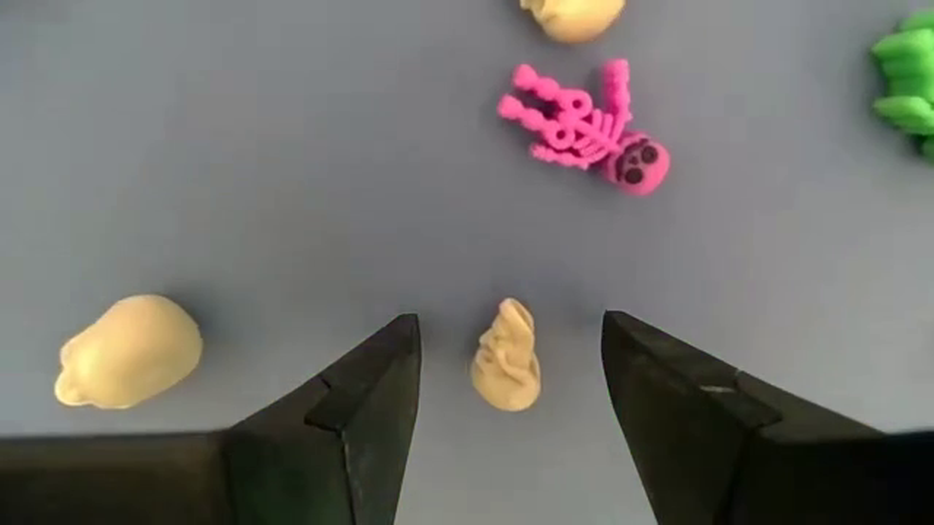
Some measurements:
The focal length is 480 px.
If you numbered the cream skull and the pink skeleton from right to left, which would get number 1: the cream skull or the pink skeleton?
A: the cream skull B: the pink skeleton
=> B
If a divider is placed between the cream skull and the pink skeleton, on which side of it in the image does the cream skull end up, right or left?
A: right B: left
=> B
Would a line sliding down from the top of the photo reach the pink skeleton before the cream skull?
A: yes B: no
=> A
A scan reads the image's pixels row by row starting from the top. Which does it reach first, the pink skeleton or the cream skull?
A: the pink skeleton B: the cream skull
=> A
